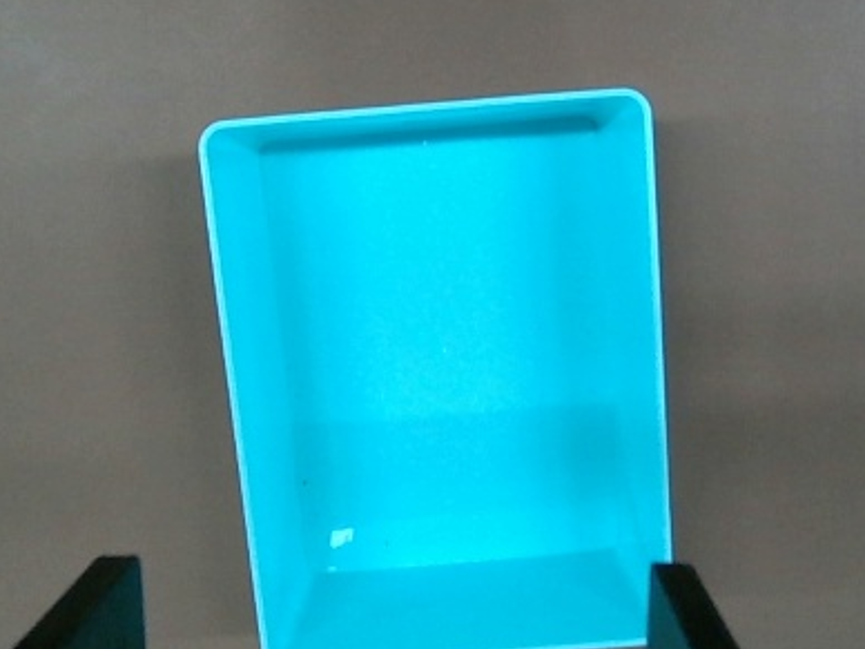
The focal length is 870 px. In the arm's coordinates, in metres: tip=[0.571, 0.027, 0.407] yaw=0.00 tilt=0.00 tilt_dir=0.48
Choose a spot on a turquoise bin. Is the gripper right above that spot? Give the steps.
Turquoise bin: at (438, 268)
Spot straight below the gripper: (435, 287)
Error right in the image ≈ 0.001 m
Error up in the image ≈ 0.013 m
Image right, in the arm's axes = (cos(yaw), sin(yaw)) = (cos(0.00), sin(0.00)) = (1.000, 0.000)
Image up, in the arm's axes = (-sin(yaw), cos(yaw)) = (0.000, 1.000)
Move = error right × image right + error up × image up = 0.001 × (1.000, 0.000) + 0.013 × (0.000, 1.000) = (0.001, 0.013) m
Goal = tip + move = (0.571, 0.027) + (0.001, 0.013) = (0.572, 0.040) m
Length of the move = √(0.001² + 0.013²) = 0.013 m
Lined up (within 0.02 m)? 0.013 < 0.02, so yes
